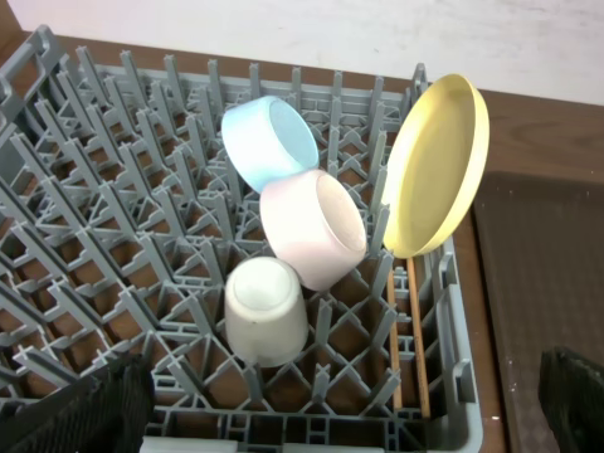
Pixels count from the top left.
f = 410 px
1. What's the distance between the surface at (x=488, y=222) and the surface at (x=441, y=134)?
approx 15.3cm
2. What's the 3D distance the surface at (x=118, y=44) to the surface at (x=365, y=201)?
I get 51.3cm.
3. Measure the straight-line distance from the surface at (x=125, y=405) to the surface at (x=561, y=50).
It comes to 73.5cm.
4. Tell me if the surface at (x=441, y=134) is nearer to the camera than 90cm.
yes
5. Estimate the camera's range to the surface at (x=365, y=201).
Maybe 50.1cm.
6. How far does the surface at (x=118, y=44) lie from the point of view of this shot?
I'd estimate 70.9cm.
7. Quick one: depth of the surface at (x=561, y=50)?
59.1cm or so.
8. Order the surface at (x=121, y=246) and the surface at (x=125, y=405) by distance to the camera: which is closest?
The surface at (x=125, y=405) is closest.
